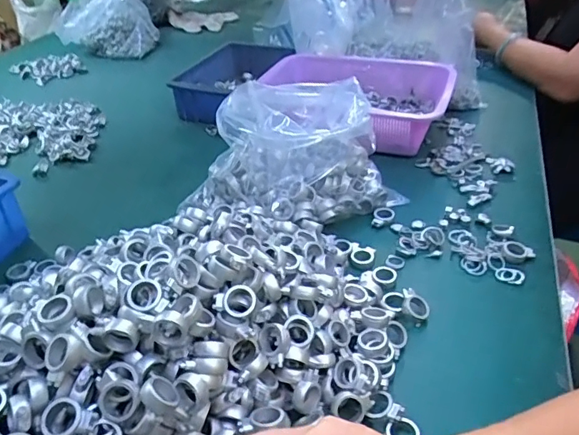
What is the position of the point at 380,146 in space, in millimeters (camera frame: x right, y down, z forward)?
(134, -104, 722)

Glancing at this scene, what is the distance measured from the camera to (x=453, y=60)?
916 mm

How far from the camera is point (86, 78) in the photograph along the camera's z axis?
1064mm

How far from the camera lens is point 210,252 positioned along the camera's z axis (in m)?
0.41

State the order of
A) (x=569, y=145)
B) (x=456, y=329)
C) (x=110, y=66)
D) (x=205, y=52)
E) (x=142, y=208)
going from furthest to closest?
(x=205, y=52)
(x=110, y=66)
(x=569, y=145)
(x=142, y=208)
(x=456, y=329)

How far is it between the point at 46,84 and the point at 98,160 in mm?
360

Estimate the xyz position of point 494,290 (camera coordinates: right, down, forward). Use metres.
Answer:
(0.212, 0.076, 0.508)

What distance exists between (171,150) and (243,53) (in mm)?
283

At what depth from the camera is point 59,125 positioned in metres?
0.84

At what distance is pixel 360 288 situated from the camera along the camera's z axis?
0.47 meters

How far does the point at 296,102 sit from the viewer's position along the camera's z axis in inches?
26.44

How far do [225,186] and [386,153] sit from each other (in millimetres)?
264

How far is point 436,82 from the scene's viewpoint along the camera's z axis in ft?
2.52

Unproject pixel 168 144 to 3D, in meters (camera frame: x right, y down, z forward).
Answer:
(-0.209, -0.126, 0.851)

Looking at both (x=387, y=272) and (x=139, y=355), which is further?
(x=387, y=272)

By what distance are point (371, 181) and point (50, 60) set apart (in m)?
0.87

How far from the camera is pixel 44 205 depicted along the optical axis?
2.323 ft

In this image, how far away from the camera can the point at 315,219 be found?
58.4cm

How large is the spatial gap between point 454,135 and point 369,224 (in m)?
0.25

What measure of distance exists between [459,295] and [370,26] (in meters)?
0.56

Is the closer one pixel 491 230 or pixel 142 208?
pixel 491 230

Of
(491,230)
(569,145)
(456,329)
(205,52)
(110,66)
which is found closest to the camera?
(456,329)

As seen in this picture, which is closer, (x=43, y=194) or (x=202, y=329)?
(x=202, y=329)
